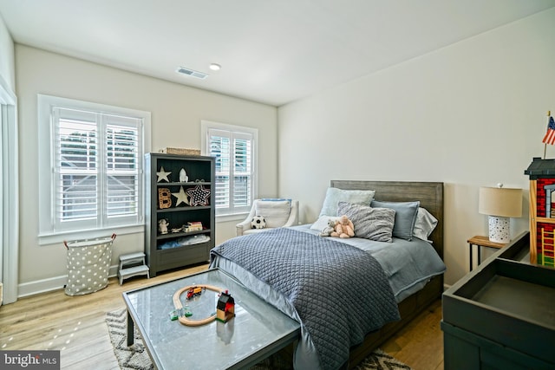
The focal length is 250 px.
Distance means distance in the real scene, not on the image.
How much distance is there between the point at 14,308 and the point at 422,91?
479 centimetres

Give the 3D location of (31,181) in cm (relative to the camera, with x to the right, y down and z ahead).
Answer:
(-266, -4, 275)

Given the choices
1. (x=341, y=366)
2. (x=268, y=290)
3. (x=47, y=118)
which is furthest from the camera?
(x=47, y=118)

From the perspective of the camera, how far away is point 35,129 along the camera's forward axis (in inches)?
108

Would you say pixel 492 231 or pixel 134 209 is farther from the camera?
pixel 134 209

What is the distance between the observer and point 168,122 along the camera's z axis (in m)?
3.64

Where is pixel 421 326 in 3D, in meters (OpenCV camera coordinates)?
(1.24, 1.21, 2.17)

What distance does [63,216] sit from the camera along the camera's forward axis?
2936 mm

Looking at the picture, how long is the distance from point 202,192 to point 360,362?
2.91 m

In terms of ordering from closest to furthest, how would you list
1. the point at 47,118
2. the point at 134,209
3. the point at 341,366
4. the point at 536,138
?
the point at 341,366, the point at 536,138, the point at 47,118, the point at 134,209

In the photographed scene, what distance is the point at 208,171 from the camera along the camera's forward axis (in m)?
3.94

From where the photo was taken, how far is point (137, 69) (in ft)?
10.7

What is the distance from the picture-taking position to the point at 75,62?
117 inches

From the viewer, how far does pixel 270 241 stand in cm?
232

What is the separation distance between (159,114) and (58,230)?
184cm

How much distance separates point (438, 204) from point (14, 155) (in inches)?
174

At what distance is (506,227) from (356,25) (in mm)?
2240

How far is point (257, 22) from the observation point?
7.47 ft

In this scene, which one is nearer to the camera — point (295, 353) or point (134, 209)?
point (295, 353)

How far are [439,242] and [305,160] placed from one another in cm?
229

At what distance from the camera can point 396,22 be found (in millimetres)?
2266

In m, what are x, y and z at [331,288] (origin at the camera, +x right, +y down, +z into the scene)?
(0.33, 0.63, 1.56)
